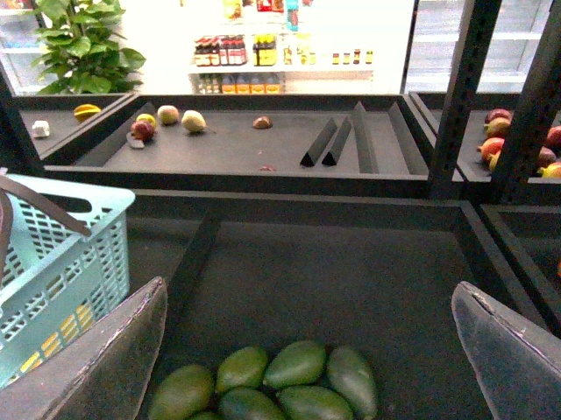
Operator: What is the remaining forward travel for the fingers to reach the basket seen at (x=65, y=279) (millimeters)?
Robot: 248
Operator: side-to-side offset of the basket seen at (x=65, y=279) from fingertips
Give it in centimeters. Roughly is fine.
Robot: 27 left
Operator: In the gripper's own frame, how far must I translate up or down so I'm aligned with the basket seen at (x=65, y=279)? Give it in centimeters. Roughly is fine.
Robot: 21 down
